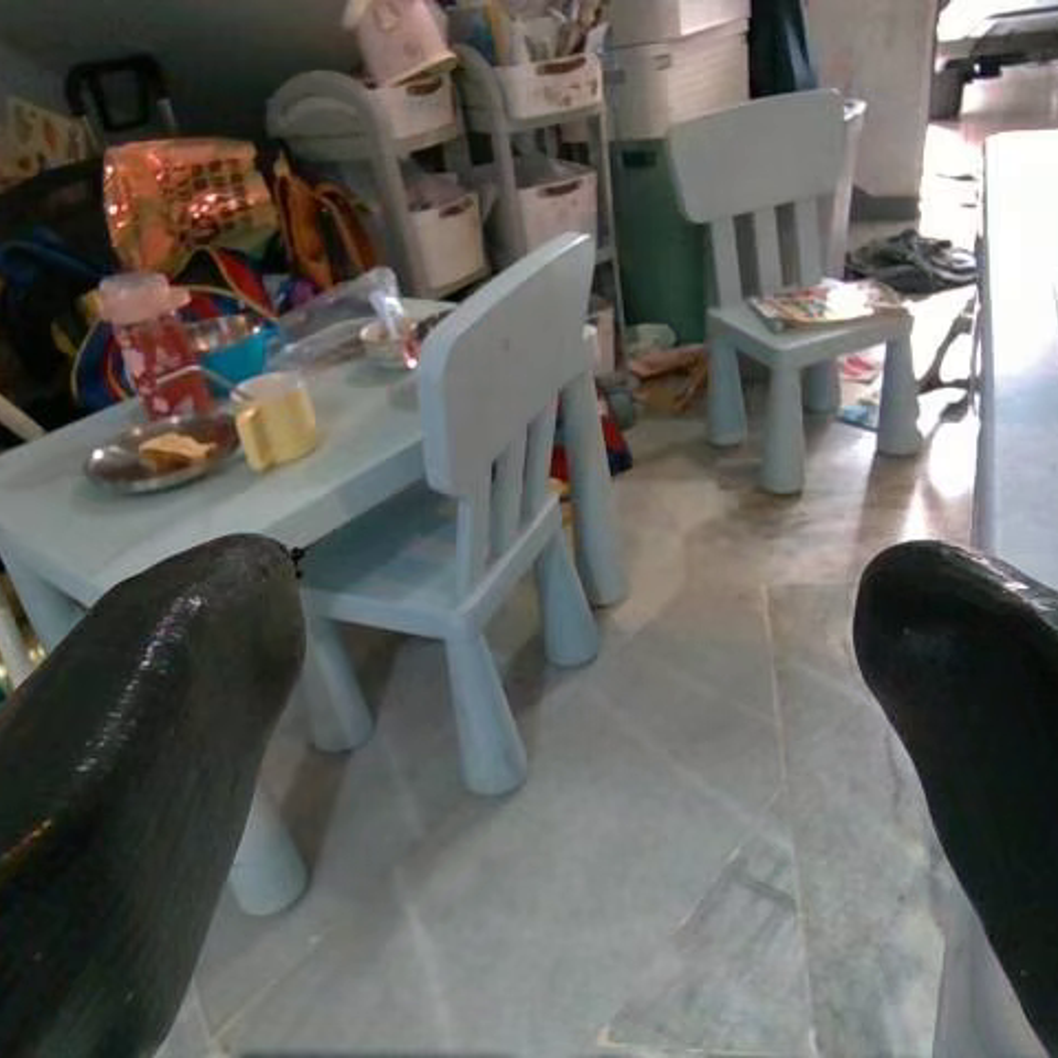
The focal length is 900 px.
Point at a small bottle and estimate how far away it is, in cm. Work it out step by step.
Pixel: (142, 307)
Edges: (138, 274), (169, 414)
Span in pixels = sqrt((169 - 138)**2 + (414 - 274)**2) = 143 px
Physical span ~ 16.3 cm
Distance from the camera = focal length * physical span / span in pixels = 900 * 16.3 / 143 = 102.6 cm
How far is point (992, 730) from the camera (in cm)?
7.8
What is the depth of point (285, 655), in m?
0.097
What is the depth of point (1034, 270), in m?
0.446
